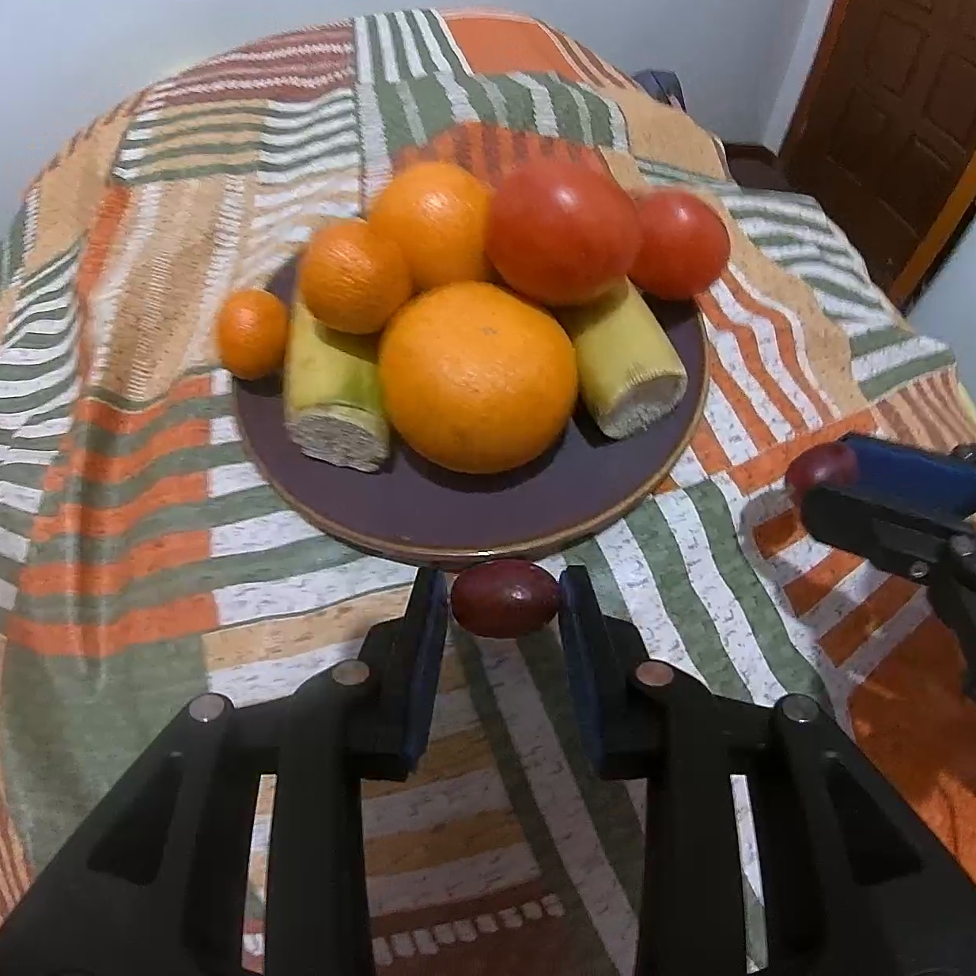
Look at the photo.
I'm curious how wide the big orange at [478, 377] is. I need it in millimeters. 63 mm
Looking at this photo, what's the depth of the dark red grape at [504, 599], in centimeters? 11.1 cm
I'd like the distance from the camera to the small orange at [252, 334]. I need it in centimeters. 15.2 cm
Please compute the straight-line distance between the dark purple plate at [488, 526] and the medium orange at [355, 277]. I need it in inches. 3.4 in
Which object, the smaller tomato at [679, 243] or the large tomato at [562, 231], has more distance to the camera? the smaller tomato
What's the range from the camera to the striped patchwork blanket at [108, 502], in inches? 6.0 in
